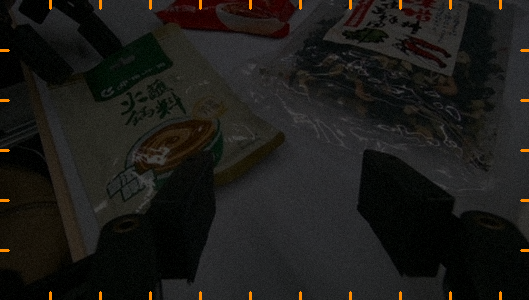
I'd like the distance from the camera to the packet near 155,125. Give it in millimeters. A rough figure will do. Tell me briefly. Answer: 198 mm or so.
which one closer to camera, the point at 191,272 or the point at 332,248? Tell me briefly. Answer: It looks like the point at 191,272 is nearer.
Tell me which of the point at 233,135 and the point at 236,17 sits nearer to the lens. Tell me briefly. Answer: The point at 233,135 is the nearer one.
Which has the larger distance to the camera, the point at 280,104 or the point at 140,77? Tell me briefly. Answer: The point at 140,77 lies farther out.
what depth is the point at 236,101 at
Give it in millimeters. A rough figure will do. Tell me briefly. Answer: It's about 211 mm away.
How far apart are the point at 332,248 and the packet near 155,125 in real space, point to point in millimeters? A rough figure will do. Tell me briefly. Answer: It's about 146 mm.
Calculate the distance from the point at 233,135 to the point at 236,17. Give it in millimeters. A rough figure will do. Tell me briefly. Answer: Approximately 149 mm.
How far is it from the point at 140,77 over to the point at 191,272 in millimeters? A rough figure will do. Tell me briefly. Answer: It comes to 211 mm.
